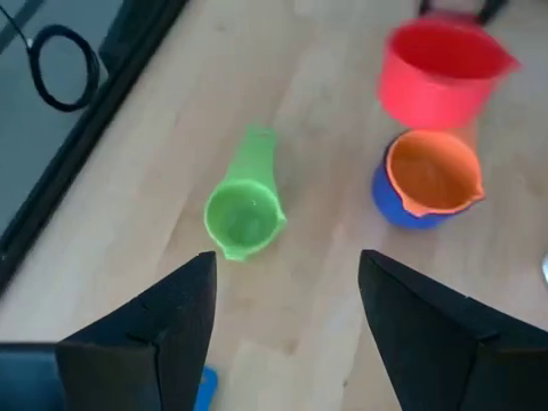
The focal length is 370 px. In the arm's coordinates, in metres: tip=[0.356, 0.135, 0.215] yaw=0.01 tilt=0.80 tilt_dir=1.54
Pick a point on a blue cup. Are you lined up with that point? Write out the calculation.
Blue cup: at (387, 199)
Spot straight below the gripper: (260, 346)
Gap right in the picture: about 0.111 m
Gap up in the picture: about 0.119 m
Picture right, in the arm's axes = (cos(yaw), sin(yaw)) = (cos(0.01), sin(0.01)) = (1.000, 0.010)
Picture up, in the arm's axes = (-sin(yaw), cos(yaw)) = (-0.010, 1.000)
Move = gap right * picture right + gap up * picture up = 0.111 * (1.000, 0.010) + 0.119 * (-0.010, 1.000) = (0.110, 0.120) m
Target = tip + move = (0.356, 0.135) + (0.110, 0.120) = (0.466, 0.255) m
Distance to move = sqrt(0.110^2 + 0.120^2) = 0.163 m
Lined up (within 0.02 m)? 0.163 >= 0.02, so no
